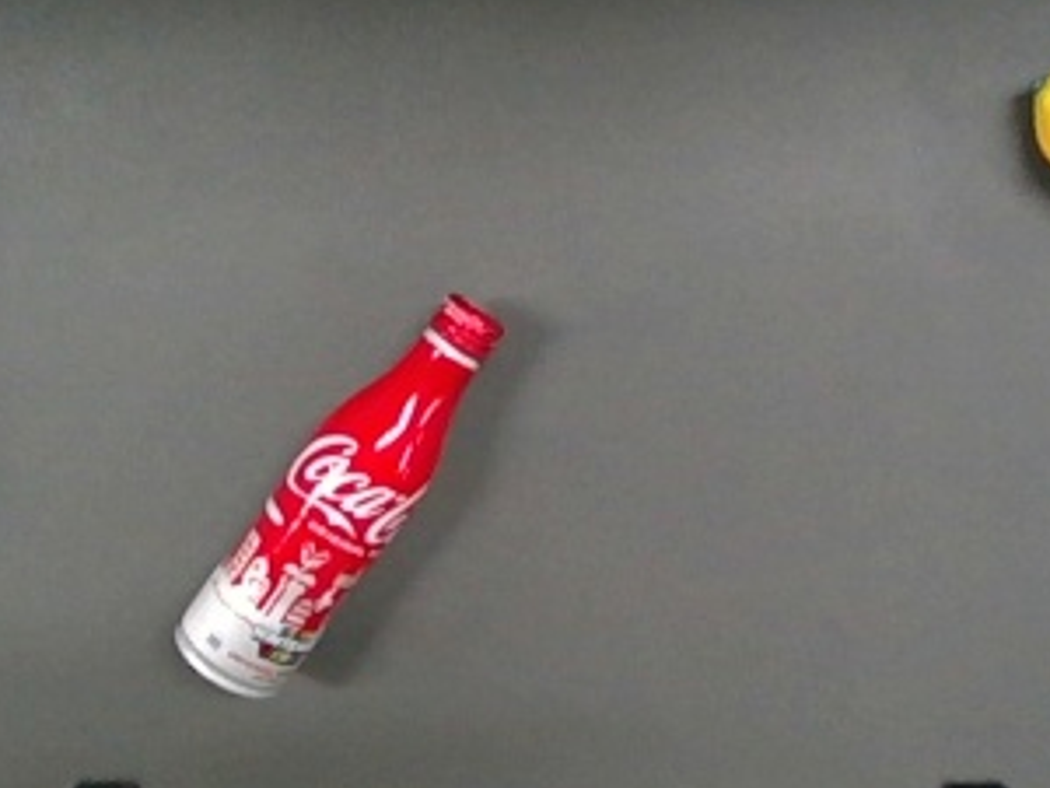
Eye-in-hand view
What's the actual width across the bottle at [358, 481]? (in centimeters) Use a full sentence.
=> Width-wise, the bottle at [358, 481] comes in at 5.0 cm.
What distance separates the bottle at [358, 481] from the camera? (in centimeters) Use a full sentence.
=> The range from the camera to the bottle at [358, 481] is 55.0 cm.
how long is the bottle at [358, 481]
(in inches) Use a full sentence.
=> Physically, the bottle at [358, 481] is about 7.5 in in length.
